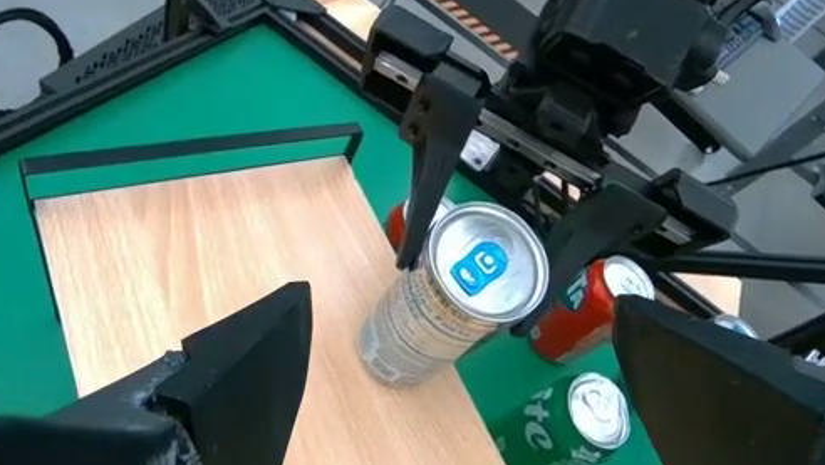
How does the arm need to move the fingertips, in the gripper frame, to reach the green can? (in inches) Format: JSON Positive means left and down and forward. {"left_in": -3.8, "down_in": 8.8, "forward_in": 8.5}
